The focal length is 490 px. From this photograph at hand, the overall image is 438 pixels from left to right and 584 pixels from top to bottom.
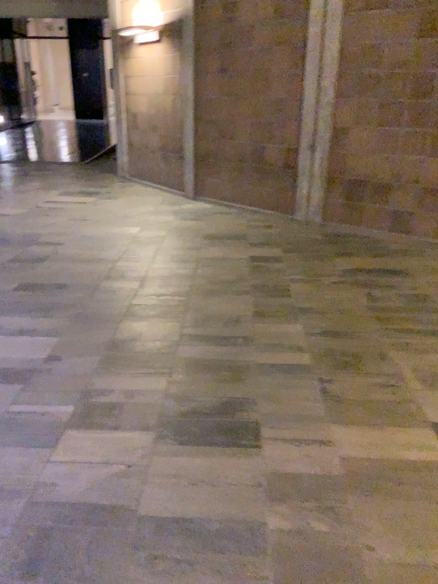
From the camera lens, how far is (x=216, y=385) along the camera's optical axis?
244 cm

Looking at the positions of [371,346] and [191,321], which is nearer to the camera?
[371,346]

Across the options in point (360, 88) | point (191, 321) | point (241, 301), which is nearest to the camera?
point (191, 321)

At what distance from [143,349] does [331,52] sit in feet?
12.1

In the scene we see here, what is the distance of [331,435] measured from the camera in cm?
207

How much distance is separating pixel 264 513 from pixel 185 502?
285 mm

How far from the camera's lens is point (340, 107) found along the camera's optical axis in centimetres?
491

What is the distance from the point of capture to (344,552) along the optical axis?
60.7 inches

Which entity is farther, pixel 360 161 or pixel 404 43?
pixel 360 161

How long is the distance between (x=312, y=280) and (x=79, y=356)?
75.7 inches

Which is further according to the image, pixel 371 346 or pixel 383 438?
pixel 371 346

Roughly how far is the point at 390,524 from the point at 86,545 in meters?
1.01

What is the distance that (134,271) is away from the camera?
3.91 meters

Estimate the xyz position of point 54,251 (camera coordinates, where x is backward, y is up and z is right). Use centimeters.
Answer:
(-439, 31, -148)

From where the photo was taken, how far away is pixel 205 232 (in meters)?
4.90

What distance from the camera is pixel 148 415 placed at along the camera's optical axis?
7.19 feet

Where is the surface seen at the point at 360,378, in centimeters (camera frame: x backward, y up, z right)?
(-251, -48, 74)

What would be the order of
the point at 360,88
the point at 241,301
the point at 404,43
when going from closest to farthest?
the point at 241,301
the point at 404,43
the point at 360,88

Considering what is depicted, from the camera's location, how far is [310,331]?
9.86ft

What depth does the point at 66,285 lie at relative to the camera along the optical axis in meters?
3.66

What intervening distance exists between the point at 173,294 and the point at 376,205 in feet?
8.37

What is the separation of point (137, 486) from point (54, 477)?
0.32 metres

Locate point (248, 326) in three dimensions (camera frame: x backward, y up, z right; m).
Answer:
(-3.06, -0.26, 0.19)
